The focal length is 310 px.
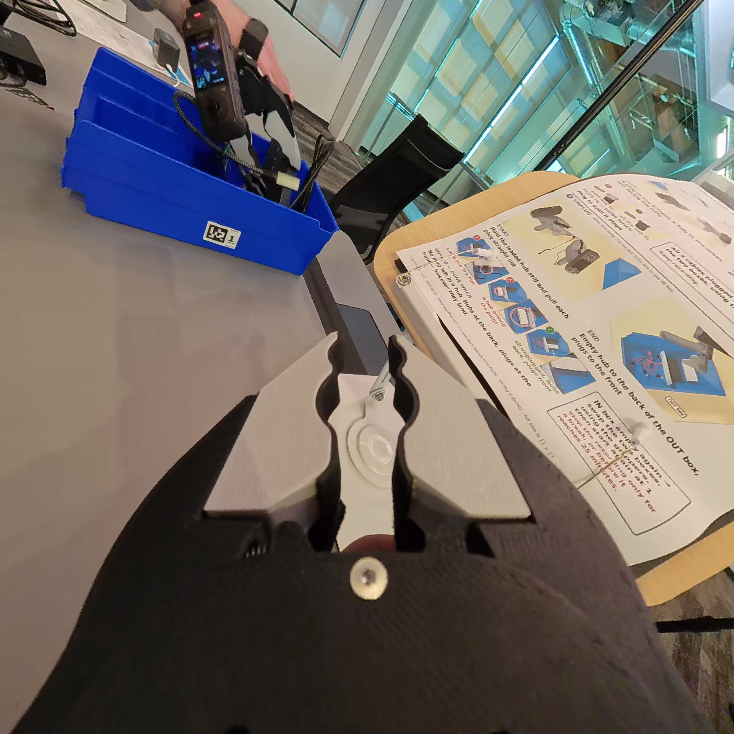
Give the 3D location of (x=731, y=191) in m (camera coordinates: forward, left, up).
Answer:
(0.988, -1.170, 0.564)

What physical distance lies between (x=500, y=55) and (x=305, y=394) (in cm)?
693.1

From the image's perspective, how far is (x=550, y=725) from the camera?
37 mm

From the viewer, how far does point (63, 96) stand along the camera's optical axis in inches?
20.80

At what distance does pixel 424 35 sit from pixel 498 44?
1.284m

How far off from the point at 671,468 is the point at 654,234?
212 millimetres

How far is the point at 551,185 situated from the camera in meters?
0.320

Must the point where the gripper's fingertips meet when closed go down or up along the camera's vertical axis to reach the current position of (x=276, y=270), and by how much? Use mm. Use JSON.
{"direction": "up", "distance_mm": 137}

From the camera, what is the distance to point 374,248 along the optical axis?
1.599 metres

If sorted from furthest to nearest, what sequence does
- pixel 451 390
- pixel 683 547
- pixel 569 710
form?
pixel 683 547, pixel 451 390, pixel 569 710

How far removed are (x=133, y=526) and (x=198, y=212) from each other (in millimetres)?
409

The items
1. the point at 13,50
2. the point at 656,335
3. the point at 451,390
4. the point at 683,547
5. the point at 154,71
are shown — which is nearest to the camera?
the point at 451,390

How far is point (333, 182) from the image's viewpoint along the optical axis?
3.303 metres

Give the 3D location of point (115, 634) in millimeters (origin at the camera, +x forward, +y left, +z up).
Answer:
(46, 38, -40)

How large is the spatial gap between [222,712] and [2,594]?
23.1cm

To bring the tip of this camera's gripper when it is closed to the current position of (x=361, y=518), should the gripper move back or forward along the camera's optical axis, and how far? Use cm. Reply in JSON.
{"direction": "forward", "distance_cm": 15.2}

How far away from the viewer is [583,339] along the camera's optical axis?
24.5 centimetres

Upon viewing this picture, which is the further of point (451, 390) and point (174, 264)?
point (174, 264)

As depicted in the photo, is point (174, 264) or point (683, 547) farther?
point (174, 264)

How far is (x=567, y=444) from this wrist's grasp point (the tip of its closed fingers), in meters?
0.155

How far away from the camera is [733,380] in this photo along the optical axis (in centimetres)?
21.9

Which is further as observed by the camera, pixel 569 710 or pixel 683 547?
pixel 683 547

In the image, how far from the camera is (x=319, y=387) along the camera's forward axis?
0.321ft

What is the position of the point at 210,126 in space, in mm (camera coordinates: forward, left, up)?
(325, 165, 254)

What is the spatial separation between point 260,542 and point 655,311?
1.059ft

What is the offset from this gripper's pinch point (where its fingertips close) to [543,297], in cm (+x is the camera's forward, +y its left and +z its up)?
(11.2, -15.1, 4.5)

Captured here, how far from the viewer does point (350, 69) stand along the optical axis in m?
4.148
